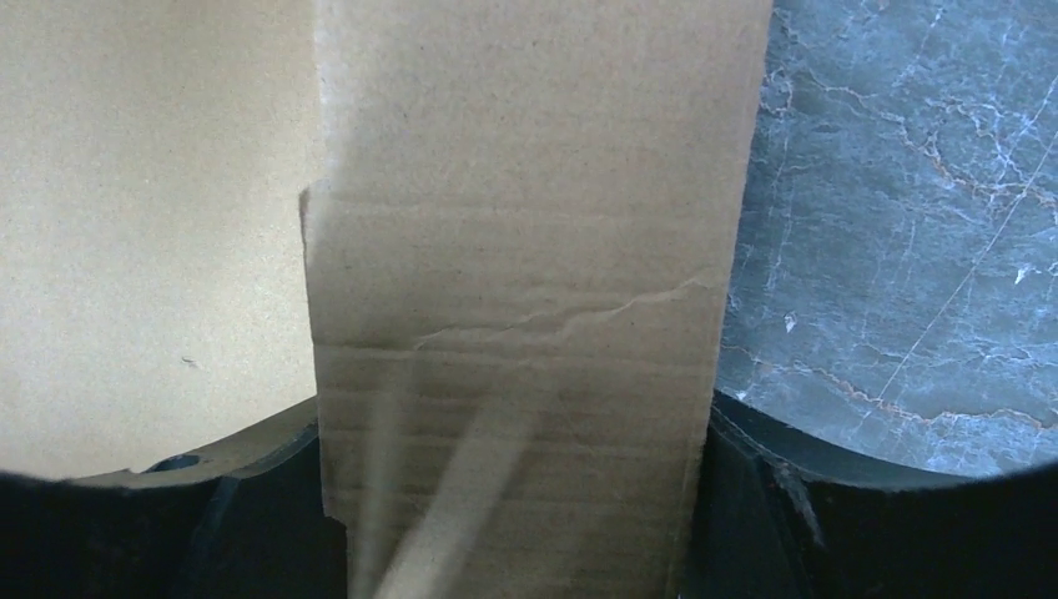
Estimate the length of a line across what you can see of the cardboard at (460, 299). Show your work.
Actual size ~ 6.1 cm
Opposite edges: (310, 299), (724, 299)
Size in the image = 724 - 310 = 414 px
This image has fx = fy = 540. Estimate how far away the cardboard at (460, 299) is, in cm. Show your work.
Depth = focal length * actual size / size in the image = 540 * 6.1 / 414 = 8.0 cm
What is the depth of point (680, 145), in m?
0.073
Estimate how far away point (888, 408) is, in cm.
14.9
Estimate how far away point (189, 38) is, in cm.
14.3
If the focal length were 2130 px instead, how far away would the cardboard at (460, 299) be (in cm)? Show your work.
Depth = focal length * actual size / size in the image = 2130 * 6.1 / 414 = 31.4 cm
